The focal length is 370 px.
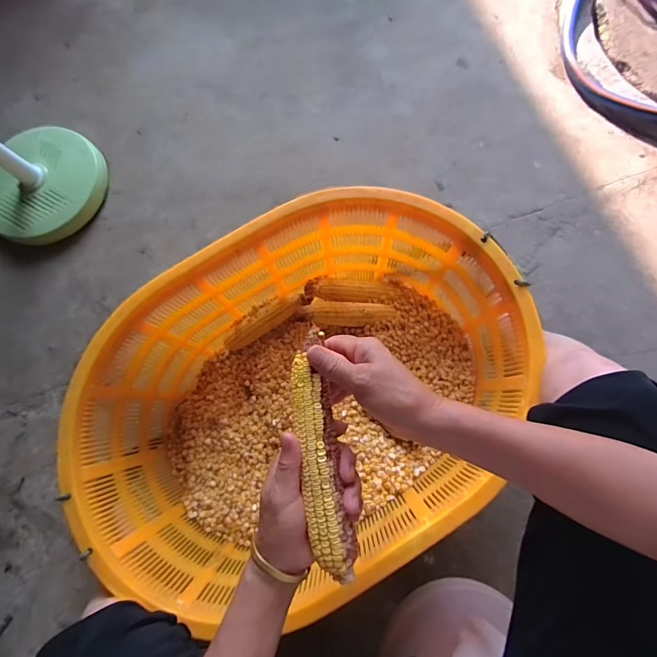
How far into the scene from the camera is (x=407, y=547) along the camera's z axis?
0.44 metres

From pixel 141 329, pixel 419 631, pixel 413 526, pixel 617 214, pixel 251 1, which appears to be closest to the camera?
pixel 413 526

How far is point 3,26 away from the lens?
3.491 feet

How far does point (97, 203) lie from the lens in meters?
0.93

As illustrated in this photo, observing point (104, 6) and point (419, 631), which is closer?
point (419, 631)

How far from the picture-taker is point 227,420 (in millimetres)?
653

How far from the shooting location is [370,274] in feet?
2.40

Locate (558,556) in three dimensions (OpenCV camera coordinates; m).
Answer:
(0.235, 0.233, 0.384)

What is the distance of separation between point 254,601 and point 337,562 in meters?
0.08

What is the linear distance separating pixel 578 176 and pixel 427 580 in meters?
0.95

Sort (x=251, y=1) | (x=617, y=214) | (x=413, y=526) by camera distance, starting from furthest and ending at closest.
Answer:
(x=251, y=1), (x=617, y=214), (x=413, y=526)

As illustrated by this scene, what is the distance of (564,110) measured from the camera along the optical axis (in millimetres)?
914

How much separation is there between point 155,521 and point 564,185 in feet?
3.52

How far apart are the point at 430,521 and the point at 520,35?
4.048 feet

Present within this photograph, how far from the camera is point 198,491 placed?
629 millimetres

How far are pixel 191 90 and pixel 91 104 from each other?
0.890 ft

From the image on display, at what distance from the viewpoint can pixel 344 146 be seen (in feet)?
3.08

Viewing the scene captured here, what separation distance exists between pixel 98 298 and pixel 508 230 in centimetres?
96.9

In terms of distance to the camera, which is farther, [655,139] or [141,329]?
[655,139]

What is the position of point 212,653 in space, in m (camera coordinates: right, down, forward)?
(-0.096, 0.269, 0.316)

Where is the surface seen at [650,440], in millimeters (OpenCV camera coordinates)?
(267, 92, 308)

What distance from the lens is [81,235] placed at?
922 millimetres

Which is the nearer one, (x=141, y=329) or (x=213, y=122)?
(x=141, y=329)
